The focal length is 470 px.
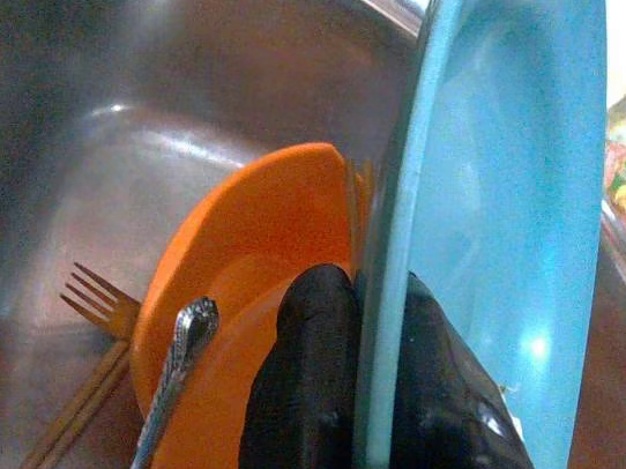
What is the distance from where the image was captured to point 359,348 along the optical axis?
0.222ft

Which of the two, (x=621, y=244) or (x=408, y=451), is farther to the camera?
(x=621, y=244)

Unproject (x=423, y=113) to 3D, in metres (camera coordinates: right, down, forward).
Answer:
(0.015, -0.016, 0.063)

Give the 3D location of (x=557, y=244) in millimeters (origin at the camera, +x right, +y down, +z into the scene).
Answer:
(108, 4, 203)

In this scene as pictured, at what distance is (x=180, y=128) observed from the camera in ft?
0.917

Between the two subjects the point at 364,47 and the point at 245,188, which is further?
the point at 364,47

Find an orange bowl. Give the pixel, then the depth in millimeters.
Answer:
[232,285], 234 millimeters

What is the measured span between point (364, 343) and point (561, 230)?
0.172 meters

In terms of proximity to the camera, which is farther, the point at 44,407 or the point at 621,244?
the point at 621,244

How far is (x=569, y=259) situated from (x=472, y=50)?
0.113 meters

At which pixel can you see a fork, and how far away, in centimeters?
[90, 303], 20.3 centimeters

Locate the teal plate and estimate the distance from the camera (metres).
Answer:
(498,205), 0.179 metres

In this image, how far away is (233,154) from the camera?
0.984ft

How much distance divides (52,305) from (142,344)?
50 mm

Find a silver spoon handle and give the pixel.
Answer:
(169, 379)

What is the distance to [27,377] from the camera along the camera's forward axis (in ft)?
0.612

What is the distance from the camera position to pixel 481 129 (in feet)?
0.528

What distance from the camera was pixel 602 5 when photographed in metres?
0.160

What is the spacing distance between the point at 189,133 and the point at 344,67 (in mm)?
105

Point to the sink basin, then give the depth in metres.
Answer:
(117, 112), 0.252 metres

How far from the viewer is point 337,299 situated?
0.075 metres

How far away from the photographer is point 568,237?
0.202 meters
